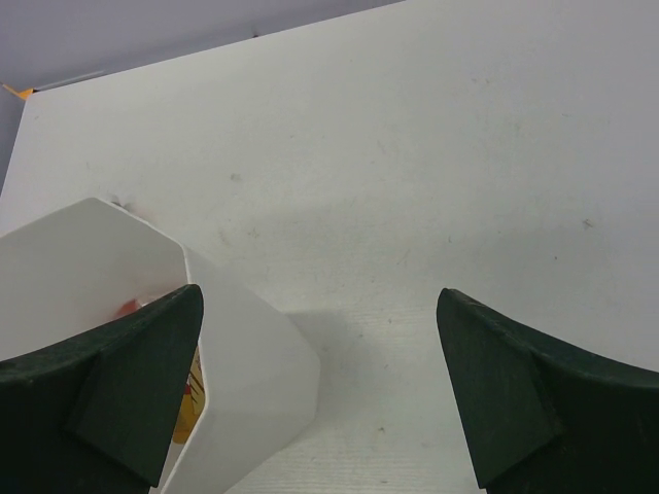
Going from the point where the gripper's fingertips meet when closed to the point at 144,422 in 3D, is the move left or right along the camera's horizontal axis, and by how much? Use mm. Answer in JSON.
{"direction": "left", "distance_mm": 43}

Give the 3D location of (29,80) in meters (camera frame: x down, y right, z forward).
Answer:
(-0.329, -0.594, 0.799)

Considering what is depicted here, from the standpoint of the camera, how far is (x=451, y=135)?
509mm

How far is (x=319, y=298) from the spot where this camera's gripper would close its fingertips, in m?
0.345

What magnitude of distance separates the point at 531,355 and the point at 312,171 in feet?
1.600

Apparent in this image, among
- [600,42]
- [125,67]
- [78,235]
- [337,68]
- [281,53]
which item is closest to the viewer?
[78,235]

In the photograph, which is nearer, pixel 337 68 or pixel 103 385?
pixel 103 385

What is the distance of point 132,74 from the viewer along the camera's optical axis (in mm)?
727

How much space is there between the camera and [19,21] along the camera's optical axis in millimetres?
669

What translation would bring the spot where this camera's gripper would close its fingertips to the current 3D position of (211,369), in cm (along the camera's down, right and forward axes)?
(4.3, -5.5, 5.2)

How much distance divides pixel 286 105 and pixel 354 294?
30.7 centimetres

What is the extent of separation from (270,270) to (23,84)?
27.85 inches

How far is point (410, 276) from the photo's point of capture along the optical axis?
0.468 m

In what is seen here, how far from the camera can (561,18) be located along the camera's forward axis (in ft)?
1.698

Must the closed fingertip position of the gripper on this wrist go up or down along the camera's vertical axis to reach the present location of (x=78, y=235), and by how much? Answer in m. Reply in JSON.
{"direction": "up", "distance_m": 0.026}

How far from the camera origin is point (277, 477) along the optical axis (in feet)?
1.446

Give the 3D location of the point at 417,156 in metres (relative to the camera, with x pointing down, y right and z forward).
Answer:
(-0.113, 0.114, 0.513)

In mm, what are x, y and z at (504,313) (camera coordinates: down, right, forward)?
(72, 187, 427)

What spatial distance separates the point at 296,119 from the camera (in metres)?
0.588

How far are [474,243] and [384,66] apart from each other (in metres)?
0.290

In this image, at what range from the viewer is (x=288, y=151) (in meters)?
0.573

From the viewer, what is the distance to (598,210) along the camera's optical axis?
0.432 metres

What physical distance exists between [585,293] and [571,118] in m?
0.209

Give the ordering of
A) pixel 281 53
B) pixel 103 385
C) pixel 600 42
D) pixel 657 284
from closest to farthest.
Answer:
1. pixel 103 385
2. pixel 657 284
3. pixel 600 42
4. pixel 281 53

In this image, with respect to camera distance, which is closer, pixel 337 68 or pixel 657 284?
pixel 657 284

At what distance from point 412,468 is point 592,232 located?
12.24 inches
